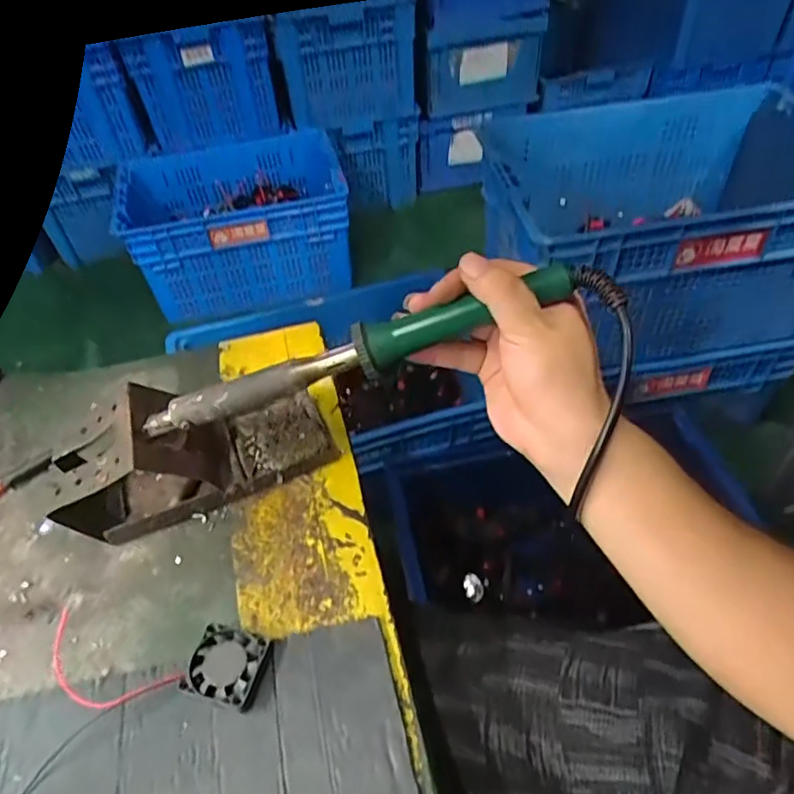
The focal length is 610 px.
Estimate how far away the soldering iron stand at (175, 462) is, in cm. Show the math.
Endpoints: (47, 514), (321, 415)
True span: about 19.9 cm
Span in pixels = sqrt((321 - 47)^2 + (514 - 415)^2) = 291 px
Depth = focal length * true span / span in pixels = 610 * 19.9 / 291 = 41.7 cm
